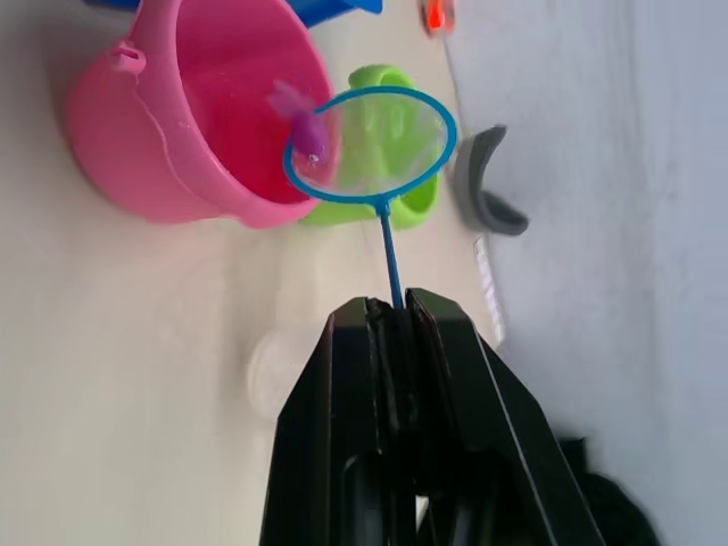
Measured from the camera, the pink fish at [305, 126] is 0.188m away.
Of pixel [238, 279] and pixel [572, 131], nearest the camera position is pixel [238, 279].
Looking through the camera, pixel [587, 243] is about 0.728m away.
